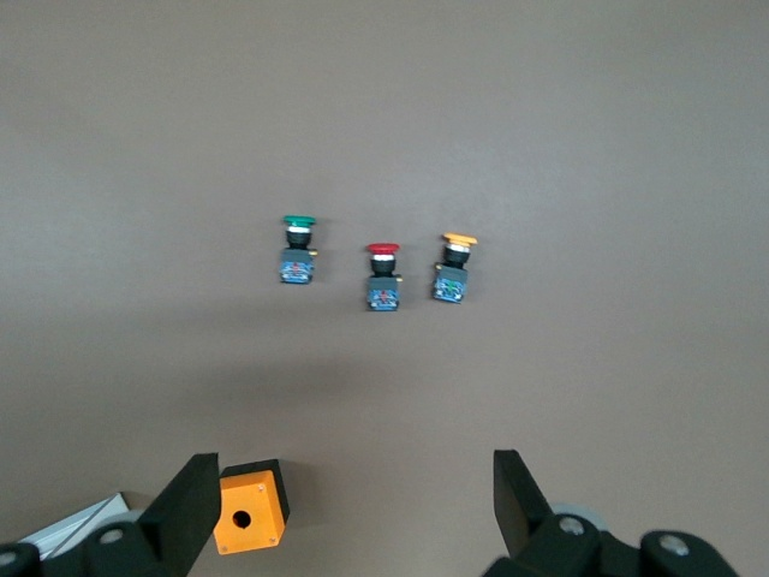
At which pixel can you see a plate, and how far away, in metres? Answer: I can't tell, because I don't see any plate.
Tell me whether the jaws would still fall short of the orange box near (250, 506) once pushed 0.8m along their axis. Answer: No
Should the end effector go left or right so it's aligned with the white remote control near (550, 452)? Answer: I don't see any white remote control in this image.
